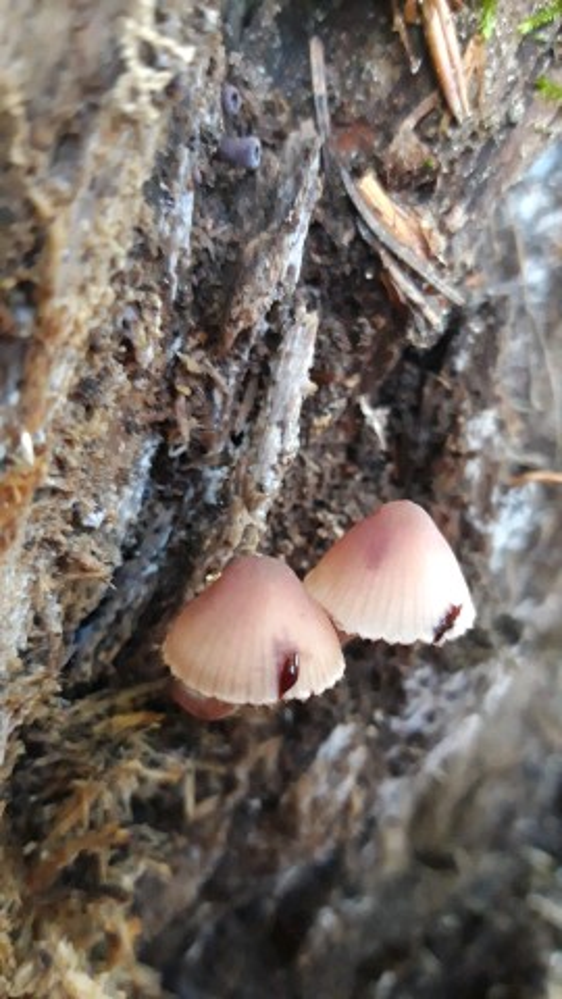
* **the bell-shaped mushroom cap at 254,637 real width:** 1.7cm
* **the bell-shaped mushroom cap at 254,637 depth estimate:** 15.9cm
